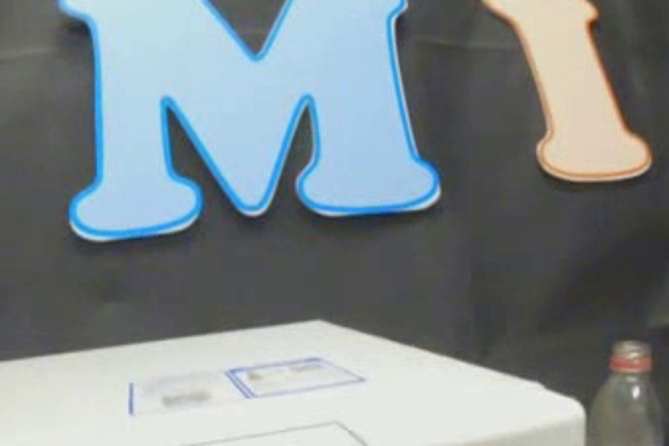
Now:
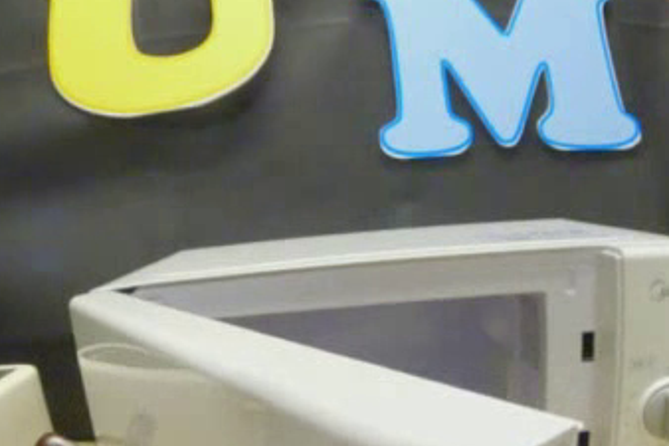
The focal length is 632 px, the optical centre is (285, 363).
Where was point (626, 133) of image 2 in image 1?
[419, 188]
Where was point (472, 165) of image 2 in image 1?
[201, 244]
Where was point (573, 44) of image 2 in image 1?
[350, 70]
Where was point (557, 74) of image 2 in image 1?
[325, 111]
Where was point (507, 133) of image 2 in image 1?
[252, 197]
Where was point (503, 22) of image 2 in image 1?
[256, 44]
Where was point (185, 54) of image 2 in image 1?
out of view
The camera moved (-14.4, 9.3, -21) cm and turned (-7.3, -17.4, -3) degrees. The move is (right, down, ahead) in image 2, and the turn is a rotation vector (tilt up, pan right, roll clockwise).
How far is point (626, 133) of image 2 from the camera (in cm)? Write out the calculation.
Match in image 1: (419, 188)
Lens distortion: too large to triangulate
Depth: about 72.1 cm
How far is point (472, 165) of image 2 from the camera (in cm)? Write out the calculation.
Match in image 1: (201, 244)
Lens distortion: too large to triangulate
Depth: about 74.1 cm
